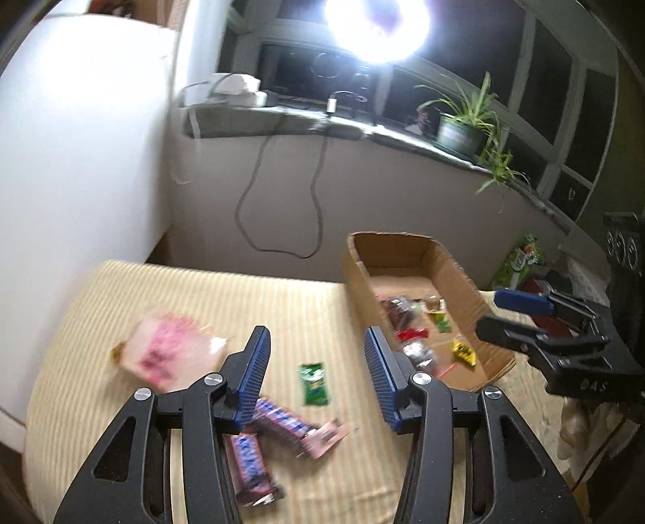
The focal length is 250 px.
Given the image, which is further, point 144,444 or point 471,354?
point 471,354

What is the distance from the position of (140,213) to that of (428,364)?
22.83 inches

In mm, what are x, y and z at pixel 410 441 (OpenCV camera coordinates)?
(97, 180, 197)

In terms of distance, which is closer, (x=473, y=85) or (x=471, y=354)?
(x=471, y=354)

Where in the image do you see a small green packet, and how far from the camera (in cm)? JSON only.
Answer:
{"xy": [315, 382], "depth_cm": 23.5}

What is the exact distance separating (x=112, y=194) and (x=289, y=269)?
1.708 feet

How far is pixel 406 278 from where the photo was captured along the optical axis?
39.2 cm

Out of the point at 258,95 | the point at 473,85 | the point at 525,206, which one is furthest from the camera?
the point at 473,85

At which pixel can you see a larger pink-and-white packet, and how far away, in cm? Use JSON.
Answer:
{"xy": [161, 355], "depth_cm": 18.4}

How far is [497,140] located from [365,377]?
0.696 meters

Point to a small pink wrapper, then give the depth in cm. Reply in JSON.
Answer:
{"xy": [325, 438], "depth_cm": 18.3}

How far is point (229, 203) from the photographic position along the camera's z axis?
1.885 feet

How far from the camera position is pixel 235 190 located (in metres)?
0.556

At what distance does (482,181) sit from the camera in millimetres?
579

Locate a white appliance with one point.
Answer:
(80, 140)

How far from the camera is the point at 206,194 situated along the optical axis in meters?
0.554

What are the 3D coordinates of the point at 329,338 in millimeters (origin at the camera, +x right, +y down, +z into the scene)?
(14, 84, 284)

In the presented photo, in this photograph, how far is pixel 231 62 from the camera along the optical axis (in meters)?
0.811

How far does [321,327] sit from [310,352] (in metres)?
0.038

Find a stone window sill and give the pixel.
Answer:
(282,117)

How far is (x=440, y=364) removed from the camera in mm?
269

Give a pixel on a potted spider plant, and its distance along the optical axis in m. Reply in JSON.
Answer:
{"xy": [463, 129], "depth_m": 0.527}

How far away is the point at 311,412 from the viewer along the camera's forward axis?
212 millimetres
